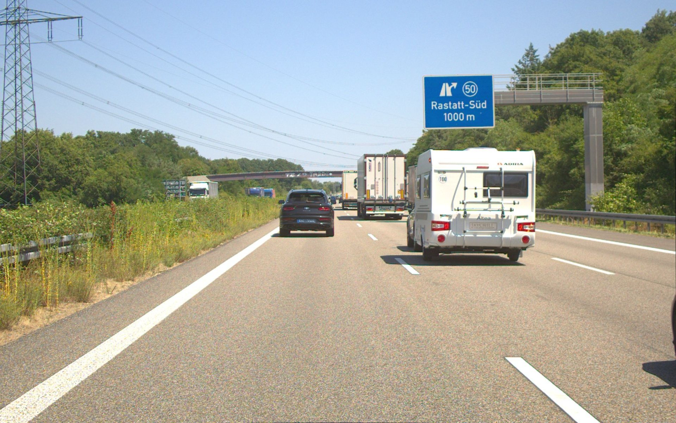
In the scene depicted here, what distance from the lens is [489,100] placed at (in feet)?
223

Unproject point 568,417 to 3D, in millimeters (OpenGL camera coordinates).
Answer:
(1595, -1429, -8253)

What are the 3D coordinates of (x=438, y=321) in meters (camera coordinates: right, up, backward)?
(1.23, -1.35, -14.40)

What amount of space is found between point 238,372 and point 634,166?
62.3 meters

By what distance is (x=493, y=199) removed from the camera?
24600 mm

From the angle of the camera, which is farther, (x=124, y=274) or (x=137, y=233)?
(x=137, y=233)

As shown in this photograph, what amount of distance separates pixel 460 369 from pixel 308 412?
8.14ft

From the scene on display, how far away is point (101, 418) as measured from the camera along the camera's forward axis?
813 cm

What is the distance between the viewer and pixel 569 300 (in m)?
17.3

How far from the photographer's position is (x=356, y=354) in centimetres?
1145

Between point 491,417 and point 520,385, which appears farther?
point 520,385

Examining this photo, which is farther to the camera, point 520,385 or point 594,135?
point 594,135

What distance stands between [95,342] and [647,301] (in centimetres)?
848

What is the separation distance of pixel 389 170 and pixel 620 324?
191 ft

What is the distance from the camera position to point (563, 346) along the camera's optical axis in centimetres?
1211

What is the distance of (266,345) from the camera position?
12070 millimetres

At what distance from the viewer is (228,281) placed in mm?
20417

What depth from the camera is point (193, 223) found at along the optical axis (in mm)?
36358

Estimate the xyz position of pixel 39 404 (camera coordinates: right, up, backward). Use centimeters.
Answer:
(-212, -141, -864)

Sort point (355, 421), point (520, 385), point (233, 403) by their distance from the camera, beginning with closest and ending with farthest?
point (355, 421), point (233, 403), point (520, 385)

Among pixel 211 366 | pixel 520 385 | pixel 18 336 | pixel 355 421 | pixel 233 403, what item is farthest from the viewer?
pixel 18 336

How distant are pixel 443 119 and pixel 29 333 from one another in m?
55.8

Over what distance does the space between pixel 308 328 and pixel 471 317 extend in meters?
2.34
